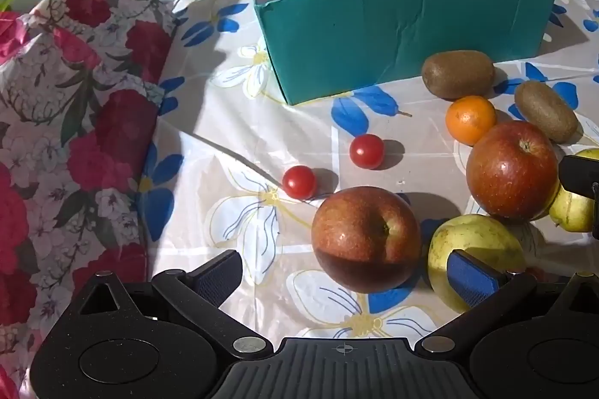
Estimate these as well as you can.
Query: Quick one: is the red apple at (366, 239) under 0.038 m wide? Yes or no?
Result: no
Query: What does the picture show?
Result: A black gripper is over a flower-patterned cloth with assorted fruit, two small red tomatoes and a teal box on it.
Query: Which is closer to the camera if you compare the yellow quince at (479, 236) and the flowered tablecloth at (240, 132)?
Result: the yellow quince
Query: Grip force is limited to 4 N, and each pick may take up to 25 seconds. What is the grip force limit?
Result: 4 N
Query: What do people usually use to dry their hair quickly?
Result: A hair dryer
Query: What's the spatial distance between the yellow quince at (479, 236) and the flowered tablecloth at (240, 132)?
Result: 0.219 m
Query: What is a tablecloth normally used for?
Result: Covering and protecting a table
